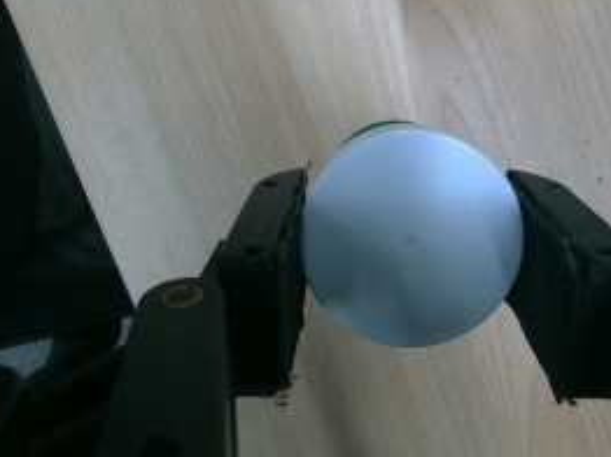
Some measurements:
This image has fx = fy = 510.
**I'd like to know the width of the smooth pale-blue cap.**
0.039 metres

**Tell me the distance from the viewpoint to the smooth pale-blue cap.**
0.088 metres

